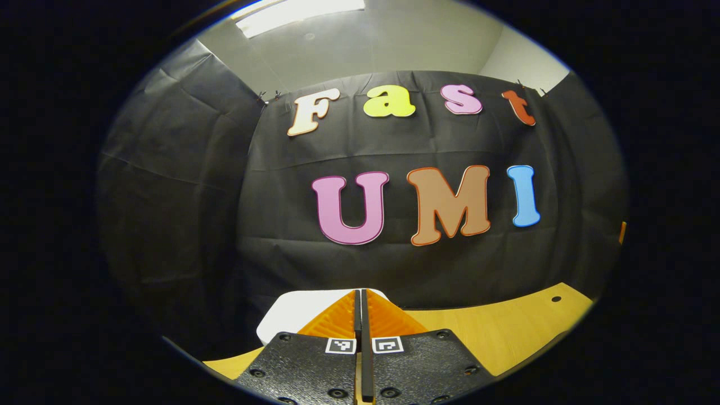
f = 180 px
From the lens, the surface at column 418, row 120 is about 622 mm away.
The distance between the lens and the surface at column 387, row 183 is 632 mm.
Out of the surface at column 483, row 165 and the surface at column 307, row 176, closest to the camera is the surface at column 483, row 165.
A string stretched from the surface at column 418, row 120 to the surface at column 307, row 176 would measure 534 mm.
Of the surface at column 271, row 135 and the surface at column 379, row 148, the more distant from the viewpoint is the surface at column 271, row 135.
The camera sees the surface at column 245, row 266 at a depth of 695 mm.
